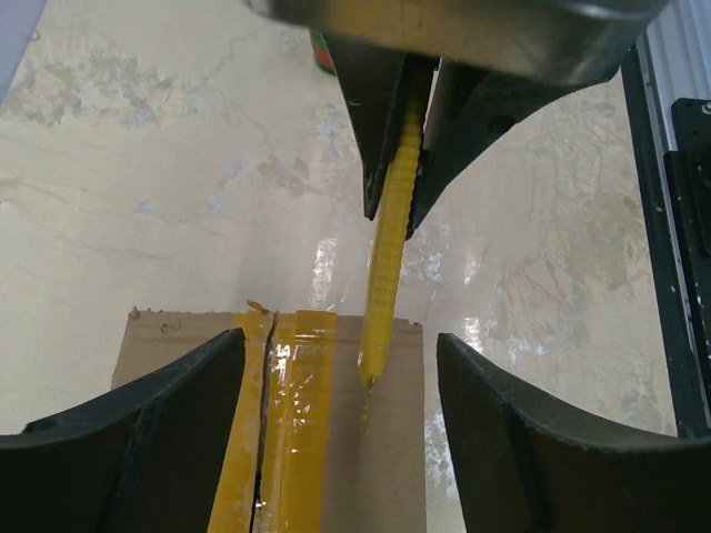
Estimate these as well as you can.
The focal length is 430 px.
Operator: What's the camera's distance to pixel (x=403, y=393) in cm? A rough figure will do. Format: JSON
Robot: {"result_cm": 21}
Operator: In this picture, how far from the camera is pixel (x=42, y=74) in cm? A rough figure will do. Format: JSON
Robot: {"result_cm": 48}
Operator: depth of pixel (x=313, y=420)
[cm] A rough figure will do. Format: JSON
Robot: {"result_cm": 21}
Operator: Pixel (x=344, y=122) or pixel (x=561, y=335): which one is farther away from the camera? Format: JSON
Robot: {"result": "pixel (x=344, y=122)"}
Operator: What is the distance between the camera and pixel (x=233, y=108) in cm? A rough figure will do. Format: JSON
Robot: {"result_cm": 48}
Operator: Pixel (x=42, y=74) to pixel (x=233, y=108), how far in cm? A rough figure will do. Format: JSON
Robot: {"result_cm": 22}
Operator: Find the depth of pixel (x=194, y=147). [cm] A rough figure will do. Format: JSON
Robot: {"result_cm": 46}
